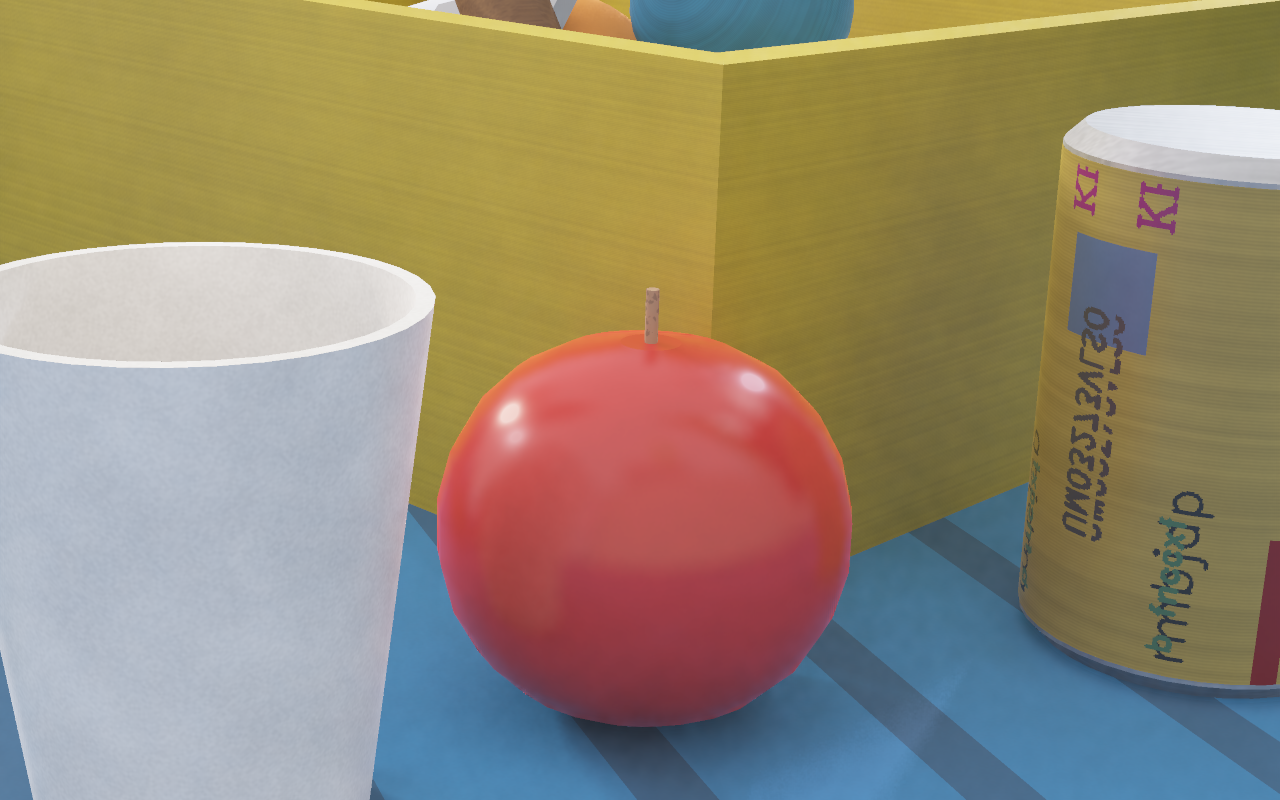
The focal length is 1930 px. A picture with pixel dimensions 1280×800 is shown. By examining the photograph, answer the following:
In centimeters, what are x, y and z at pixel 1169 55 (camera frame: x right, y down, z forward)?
(14.1, -9.2, 51.4)

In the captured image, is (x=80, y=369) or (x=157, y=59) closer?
(x=80, y=369)

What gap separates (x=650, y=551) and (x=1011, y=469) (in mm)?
197

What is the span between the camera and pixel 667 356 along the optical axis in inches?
13.86

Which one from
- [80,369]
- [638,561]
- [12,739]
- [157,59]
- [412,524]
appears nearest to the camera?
[80,369]

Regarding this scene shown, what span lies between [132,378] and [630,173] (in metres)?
0.16

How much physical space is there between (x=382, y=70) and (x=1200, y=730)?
235 mm

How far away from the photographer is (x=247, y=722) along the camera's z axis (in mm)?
294

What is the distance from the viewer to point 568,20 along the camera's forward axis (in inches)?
23.21

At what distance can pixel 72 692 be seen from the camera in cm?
29.1

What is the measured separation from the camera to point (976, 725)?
1.230 ft

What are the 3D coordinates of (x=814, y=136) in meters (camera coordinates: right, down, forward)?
(0.037, -0.056, 0.409)

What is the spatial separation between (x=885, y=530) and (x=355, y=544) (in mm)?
199

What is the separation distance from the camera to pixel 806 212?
0.41 meters

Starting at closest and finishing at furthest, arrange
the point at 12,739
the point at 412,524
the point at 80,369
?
the point at 80,369, the point at 12,739, the point at 412,524

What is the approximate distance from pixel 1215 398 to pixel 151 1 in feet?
0.99

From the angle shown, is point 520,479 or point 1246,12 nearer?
point 520,479

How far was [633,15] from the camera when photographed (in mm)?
566

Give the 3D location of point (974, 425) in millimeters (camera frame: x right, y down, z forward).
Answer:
(84, 6, 484)

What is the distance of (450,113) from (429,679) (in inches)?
5.25

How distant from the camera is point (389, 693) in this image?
0.38m

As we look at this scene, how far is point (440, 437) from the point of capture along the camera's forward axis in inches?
18.37
